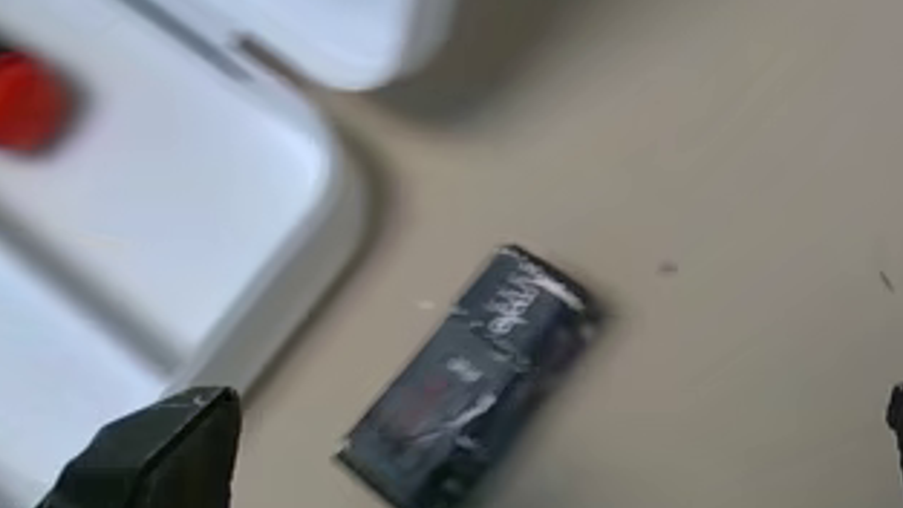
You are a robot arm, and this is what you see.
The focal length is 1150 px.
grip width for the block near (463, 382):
2 cm.
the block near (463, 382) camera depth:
17 cm.
